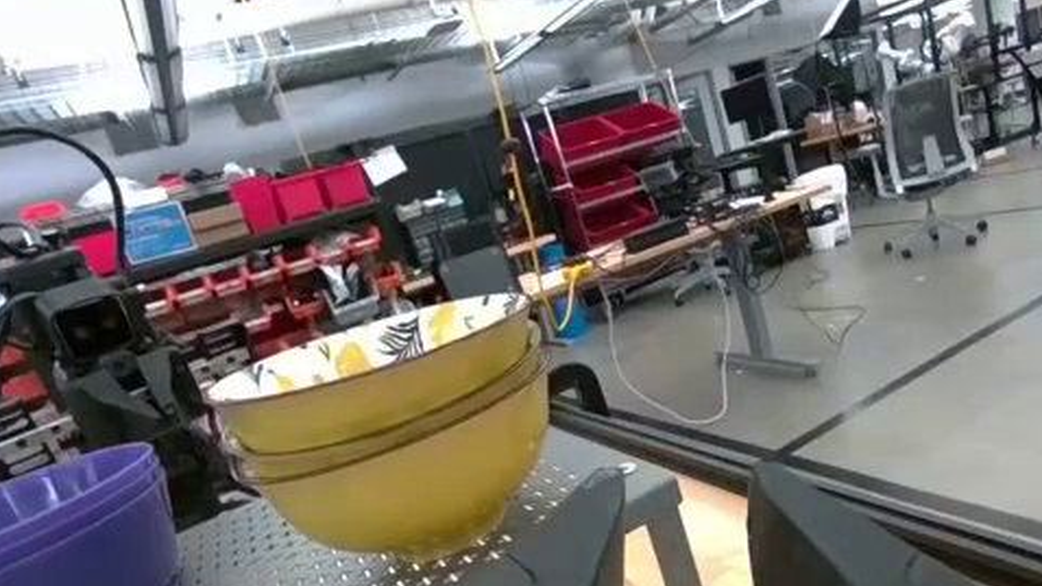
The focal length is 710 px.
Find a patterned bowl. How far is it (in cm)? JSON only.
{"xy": [354, 382], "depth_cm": 20.6}
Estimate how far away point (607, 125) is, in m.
5.040
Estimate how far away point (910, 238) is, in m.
4.757
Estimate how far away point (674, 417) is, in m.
3.150
